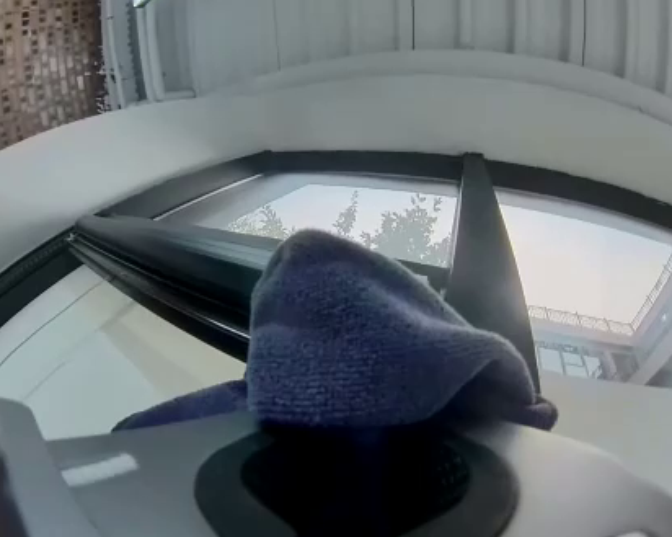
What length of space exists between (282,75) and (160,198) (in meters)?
0.785

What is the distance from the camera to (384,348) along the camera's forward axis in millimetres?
71

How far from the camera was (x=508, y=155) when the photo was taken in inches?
28.35

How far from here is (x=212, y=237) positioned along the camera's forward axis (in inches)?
10.45

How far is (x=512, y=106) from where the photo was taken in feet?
2.077

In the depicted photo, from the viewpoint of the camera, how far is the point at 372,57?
0.813 meters

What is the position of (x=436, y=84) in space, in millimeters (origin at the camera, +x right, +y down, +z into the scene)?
(339, -656, 715)

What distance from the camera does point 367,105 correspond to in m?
0.861

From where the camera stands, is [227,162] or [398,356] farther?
[227,162]

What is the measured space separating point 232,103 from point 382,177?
736mm

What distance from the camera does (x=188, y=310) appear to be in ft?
0.709

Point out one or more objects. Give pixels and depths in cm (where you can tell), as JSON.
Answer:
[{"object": "cloth", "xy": [362, 343], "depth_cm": 7.2}, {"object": "post", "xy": [486, 263]}]

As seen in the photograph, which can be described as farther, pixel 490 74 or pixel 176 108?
pixel 176 108

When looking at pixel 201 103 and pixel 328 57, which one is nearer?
pixel 201 103

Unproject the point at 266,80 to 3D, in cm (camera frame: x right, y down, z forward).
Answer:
(-35.7, -92.3, 104.9)

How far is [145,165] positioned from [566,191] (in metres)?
1.460

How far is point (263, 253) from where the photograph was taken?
0.218 meters

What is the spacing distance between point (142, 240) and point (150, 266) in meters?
0.053
